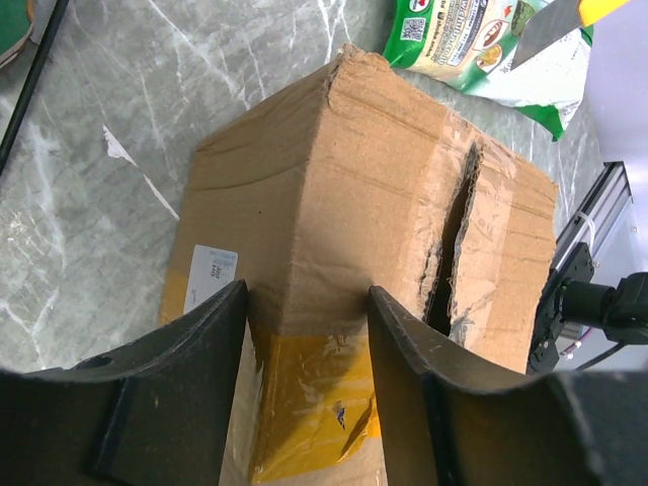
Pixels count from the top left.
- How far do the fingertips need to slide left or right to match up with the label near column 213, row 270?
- 1.8 inches left
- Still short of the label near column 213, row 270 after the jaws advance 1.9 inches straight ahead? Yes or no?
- no
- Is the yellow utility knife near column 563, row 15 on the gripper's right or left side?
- right
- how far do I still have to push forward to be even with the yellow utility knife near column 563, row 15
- 3.7 inches
